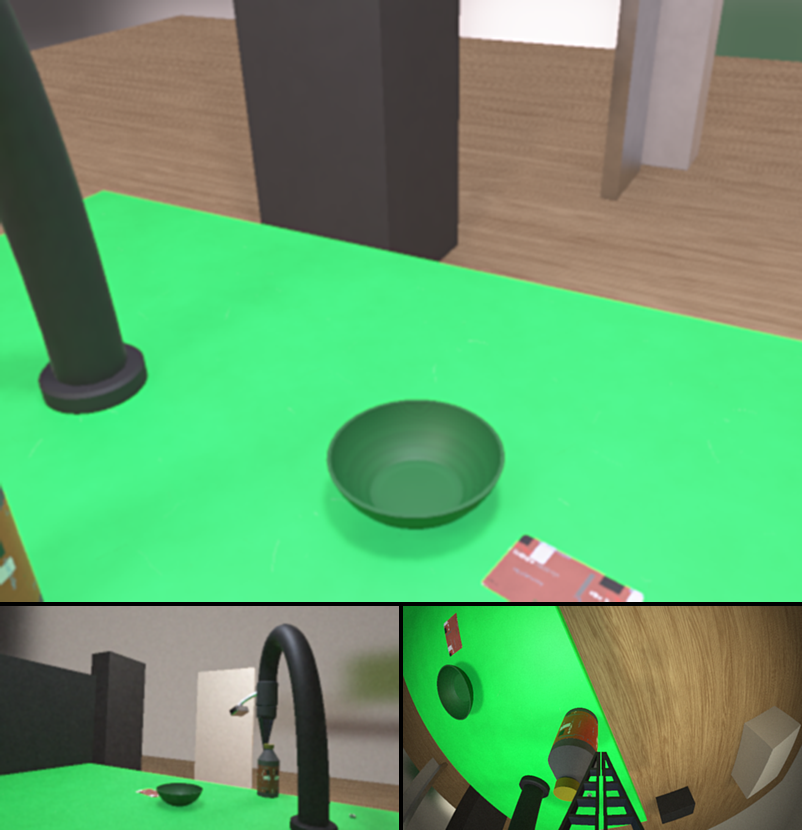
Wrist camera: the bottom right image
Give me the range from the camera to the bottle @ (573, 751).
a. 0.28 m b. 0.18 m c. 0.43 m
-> b
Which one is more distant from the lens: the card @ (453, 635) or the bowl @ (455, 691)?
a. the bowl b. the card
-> a
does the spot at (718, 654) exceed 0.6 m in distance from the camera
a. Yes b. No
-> a
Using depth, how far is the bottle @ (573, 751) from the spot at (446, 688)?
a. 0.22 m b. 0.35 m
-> b
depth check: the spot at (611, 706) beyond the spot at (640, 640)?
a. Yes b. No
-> a
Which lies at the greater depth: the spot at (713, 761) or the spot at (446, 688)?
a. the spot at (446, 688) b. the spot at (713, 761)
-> b
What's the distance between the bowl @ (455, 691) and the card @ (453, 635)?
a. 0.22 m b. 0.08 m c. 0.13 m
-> c
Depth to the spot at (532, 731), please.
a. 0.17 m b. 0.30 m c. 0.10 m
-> b
